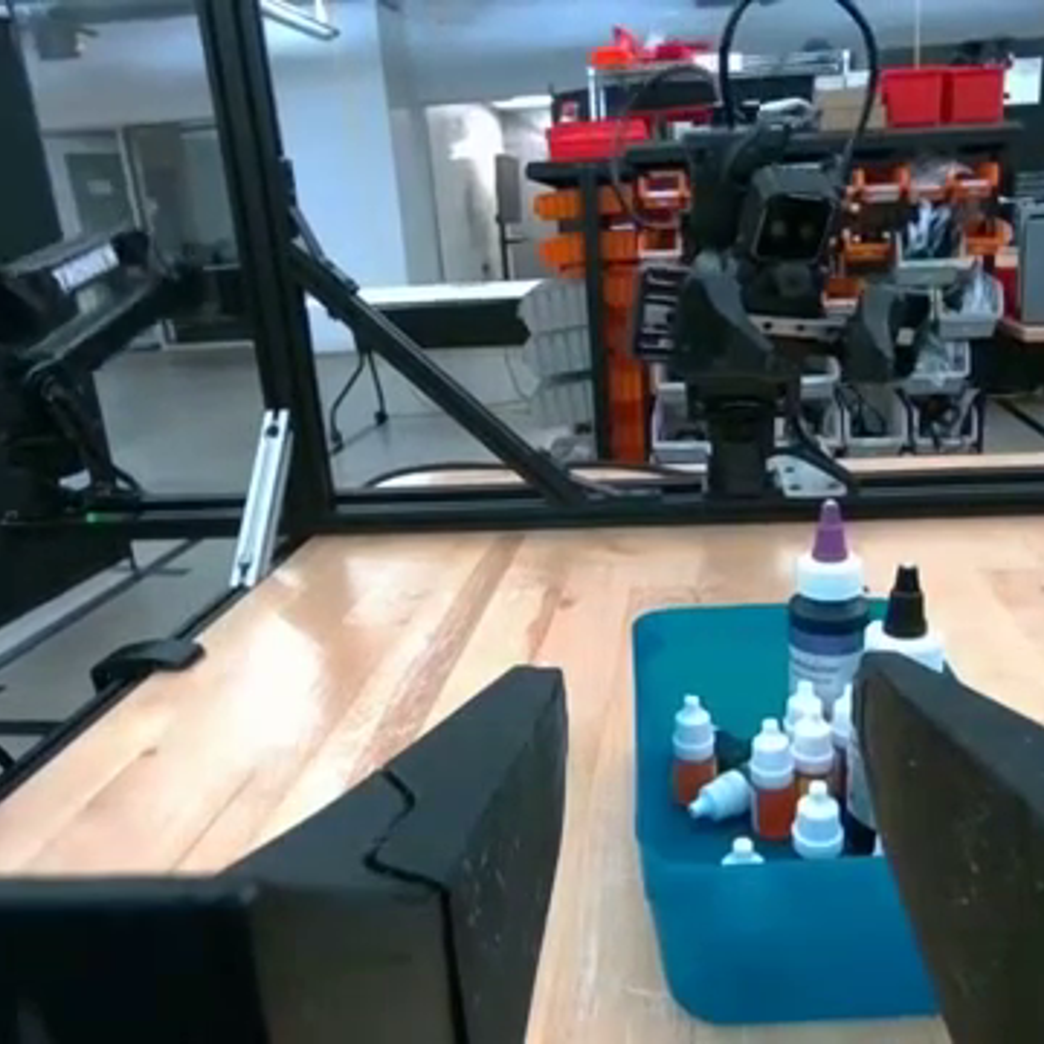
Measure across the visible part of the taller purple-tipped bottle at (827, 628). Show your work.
Actual size ≈ 8.5 cm
Edges: (827, 503), (827, 703)
Size in the image = 703 − 503 = 200 px
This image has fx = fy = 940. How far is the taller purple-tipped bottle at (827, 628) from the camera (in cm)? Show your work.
Depth = focal length × actual size / size in the image = 940 × 8.5 / 200 = 40.0 cm
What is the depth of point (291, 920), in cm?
3.6
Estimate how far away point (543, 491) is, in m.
0.823
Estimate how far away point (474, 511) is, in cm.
82.2
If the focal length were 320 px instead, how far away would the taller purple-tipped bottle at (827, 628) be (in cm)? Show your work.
Depth = focal length × actual size / size in the image = 320 × 8.5 / 200 = 13.6 cm
